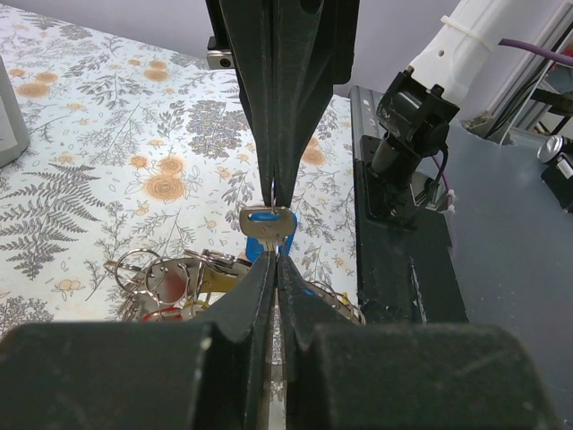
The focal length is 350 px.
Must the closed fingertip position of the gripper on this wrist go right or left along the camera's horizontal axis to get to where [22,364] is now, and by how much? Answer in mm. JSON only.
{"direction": "left", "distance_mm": 22}

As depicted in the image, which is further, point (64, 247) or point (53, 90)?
point (53, 90)

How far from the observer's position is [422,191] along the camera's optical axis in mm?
516

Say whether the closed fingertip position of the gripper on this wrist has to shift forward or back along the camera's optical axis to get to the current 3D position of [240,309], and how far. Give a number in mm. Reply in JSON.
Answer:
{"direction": "back", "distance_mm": 63}

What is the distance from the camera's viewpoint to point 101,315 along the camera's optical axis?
292 mm

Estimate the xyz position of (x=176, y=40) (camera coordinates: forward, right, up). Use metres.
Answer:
(0.689, -0.203, 0.351)

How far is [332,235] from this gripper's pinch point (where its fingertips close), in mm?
277

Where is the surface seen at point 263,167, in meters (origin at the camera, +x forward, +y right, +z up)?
(0.147, -0.007, 0.021)

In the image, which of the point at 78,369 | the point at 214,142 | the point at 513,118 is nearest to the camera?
the point at 78,369

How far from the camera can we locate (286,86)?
0.449 feet

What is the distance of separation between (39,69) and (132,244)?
0.38 m

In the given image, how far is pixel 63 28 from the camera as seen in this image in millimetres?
636

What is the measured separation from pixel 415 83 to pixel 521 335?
0.31m

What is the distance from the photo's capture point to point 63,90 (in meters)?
0.50

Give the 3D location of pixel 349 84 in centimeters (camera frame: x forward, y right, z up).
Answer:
(72.9, 14.6, 27.8)

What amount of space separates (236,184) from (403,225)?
22.1 cm

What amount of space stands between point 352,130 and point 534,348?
404mm

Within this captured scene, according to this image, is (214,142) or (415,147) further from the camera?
(214,142)

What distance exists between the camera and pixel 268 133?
142mm

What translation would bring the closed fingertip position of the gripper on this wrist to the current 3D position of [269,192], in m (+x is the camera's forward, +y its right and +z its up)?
(0.001, -0.003, 0.029)

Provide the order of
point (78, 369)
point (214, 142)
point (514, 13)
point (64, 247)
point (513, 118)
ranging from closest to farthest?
point (78, 369) → point (64, 247) → point (514, 13) → point (214, 142) → point (513, 118)

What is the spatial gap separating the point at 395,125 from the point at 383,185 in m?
0.09

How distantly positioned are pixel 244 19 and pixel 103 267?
27.1 cm

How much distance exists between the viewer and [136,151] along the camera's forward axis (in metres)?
0.44

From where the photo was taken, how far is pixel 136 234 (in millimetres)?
357

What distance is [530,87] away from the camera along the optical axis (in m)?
0.65

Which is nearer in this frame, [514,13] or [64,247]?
[64,247]
